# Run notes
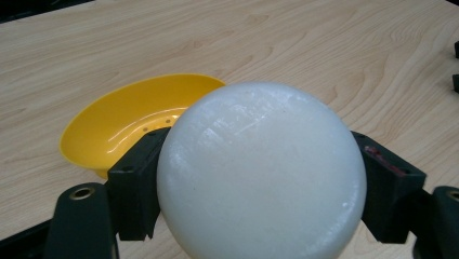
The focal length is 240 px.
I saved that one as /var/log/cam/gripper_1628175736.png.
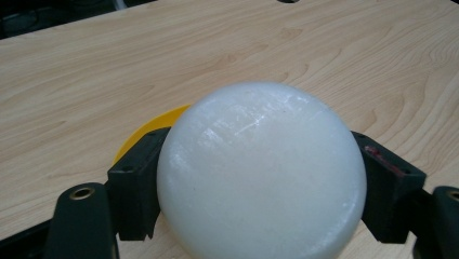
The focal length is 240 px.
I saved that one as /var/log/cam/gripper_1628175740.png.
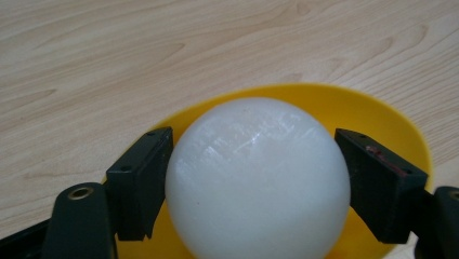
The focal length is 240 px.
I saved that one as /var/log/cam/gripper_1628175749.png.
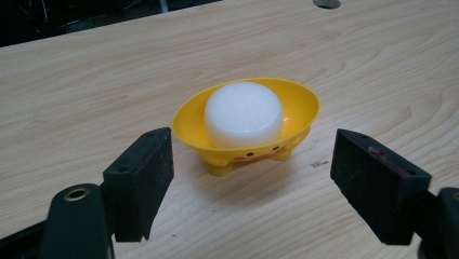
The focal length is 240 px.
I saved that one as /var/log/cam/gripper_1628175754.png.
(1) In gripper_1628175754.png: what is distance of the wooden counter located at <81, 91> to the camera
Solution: Roughly 29.1 centimeters.
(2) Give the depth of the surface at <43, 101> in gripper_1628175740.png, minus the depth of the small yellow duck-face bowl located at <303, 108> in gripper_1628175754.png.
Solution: 3.8 centimeters.
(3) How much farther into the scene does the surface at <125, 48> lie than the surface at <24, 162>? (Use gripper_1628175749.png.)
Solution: Roughly 3.6 centimeters.
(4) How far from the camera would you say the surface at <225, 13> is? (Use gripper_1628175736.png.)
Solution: Roughly 35.5 centimeters.
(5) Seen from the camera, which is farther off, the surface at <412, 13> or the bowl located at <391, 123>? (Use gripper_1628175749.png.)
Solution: The surface at <412, 13>.
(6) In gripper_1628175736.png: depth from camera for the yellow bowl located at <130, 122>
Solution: Roughly 19.9 centimeters.
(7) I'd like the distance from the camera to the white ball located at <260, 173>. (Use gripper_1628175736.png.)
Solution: Roughly 6.7 centimeters.
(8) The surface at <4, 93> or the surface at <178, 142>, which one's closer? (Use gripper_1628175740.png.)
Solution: The surface at <178, 142>.
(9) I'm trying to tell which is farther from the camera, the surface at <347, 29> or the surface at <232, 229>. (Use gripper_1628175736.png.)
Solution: The surface at <347, 29>.
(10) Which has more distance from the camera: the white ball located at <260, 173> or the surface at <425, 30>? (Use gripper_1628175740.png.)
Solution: The surface at <425, 30>.
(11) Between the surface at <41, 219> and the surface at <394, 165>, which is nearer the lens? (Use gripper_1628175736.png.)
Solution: The surface at <394, 165>.
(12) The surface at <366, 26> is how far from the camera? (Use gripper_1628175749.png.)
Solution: Roughly 19.0 centimeters.
